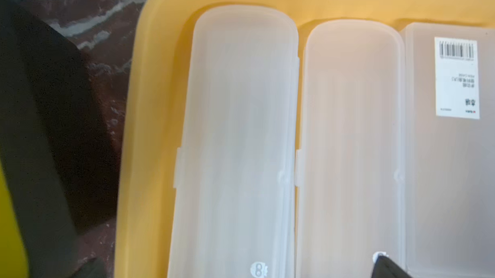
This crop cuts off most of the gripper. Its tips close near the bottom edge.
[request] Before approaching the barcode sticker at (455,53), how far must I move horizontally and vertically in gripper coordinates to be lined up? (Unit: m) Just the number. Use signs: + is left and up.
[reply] -0.161, 0.037
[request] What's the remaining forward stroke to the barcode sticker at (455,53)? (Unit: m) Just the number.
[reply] 0.134
